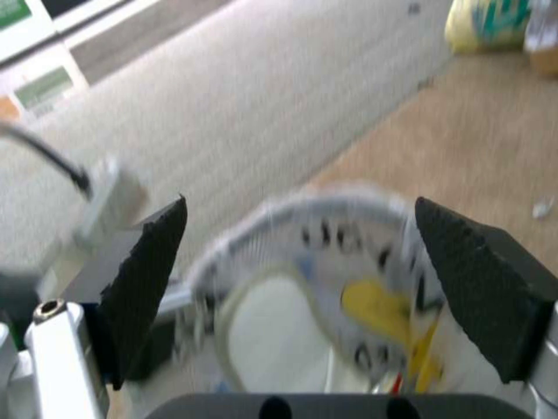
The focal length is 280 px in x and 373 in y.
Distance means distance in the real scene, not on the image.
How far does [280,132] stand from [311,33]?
2.189ft

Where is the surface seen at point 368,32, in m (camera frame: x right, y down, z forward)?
(0.364, -0.547, 1.163)

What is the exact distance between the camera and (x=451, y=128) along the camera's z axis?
0.66 metres

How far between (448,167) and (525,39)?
411 mm

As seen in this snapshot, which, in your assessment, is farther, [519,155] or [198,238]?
[198,238]

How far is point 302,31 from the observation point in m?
1.41

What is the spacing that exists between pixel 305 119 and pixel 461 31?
491 millimetres

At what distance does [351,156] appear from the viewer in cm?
72.0

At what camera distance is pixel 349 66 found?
3.394 ft

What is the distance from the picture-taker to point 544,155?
533 millimetres

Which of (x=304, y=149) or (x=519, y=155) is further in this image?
(x=304, y=149)

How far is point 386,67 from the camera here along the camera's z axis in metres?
0.94

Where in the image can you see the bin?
[314, 315]

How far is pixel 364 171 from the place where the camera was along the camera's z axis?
67.1cm

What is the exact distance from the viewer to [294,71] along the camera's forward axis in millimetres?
1156

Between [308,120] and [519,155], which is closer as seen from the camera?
[519,155]

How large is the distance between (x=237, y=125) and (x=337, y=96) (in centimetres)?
35.6

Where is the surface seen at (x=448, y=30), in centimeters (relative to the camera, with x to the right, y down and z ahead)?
(51.6, -41.0, 85.7)
